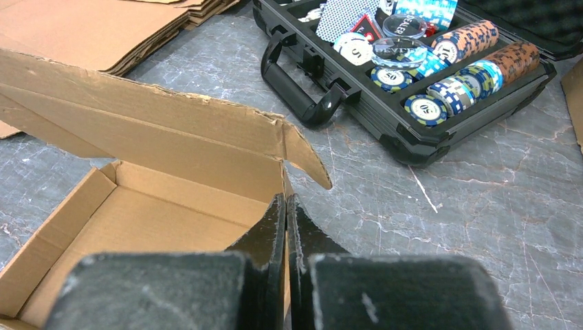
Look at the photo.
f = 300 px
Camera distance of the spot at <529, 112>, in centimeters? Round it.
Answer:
35 centimeters.
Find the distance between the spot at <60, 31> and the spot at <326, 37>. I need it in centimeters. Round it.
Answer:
40 centimeters.
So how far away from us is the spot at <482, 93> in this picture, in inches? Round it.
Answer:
11 inches.
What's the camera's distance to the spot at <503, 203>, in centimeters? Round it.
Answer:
28 centimeters.
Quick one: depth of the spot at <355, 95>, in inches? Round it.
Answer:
12 inches.
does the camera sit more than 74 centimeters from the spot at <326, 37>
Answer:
No.
